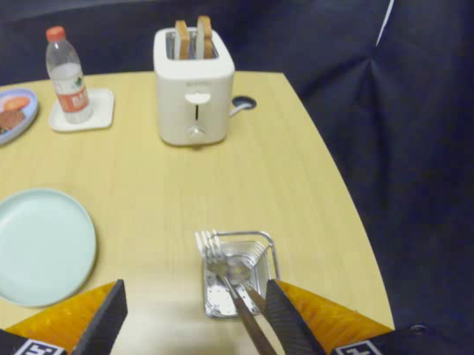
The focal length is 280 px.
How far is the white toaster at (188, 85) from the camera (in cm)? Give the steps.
True size ~ 11.4 cm
Opposite edges: (157, 87), (232, 84)
Size in the image = sqrt((232 - 157)**2 + (87 - 84)**2) = 75 px
Depth = focal length * true size / size in the image = 280 * 11.4 / 75 = 42.6 cm
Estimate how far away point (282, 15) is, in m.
0.677
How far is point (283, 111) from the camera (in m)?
0.598
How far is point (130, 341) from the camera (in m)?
0.270
